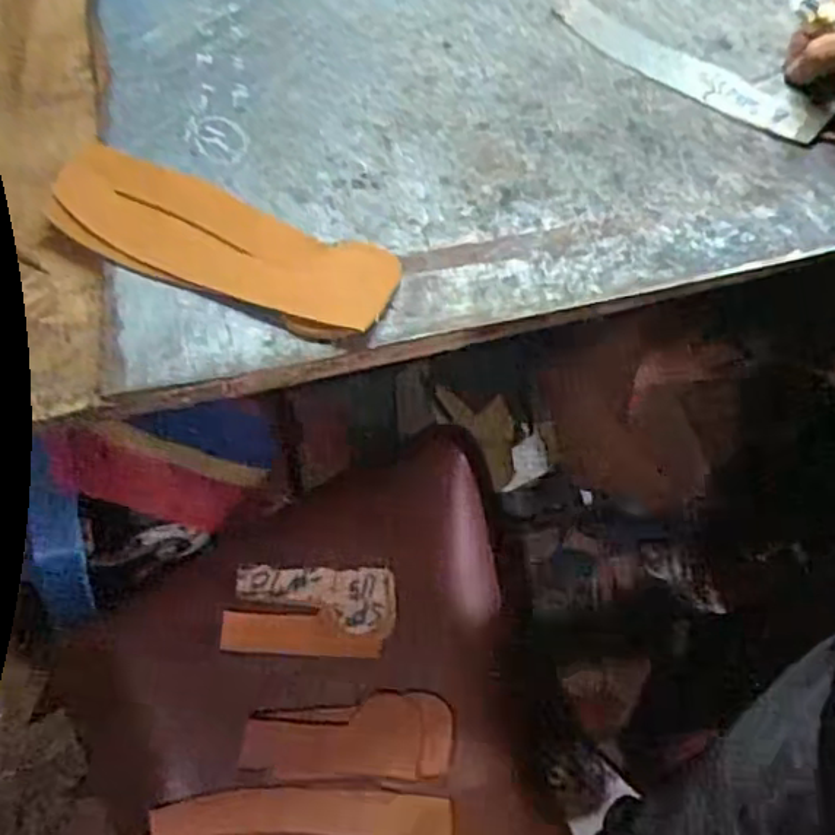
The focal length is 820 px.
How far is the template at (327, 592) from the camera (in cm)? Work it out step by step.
Edge pixels: (235, 597), (396, 600)
Actual size ≈ 12.9 cm
Apparent size = √((396 − 235)² + (600 − 597)²) = 161 px
Distance = focal length × actual size / apparent size = 820 × 12.9 / 161 = 65.7 cm
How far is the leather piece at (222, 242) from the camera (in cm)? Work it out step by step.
Edge pixels: (55, 182), (387, 309)
Actual size ≈ 20.7 cm
Apparent size = √((387 − 55)² + (309 − 182)²) = 355 px
Distance = focal length × actual size / apparent size = 820 × 20.7 / 355 = 47.8 cm
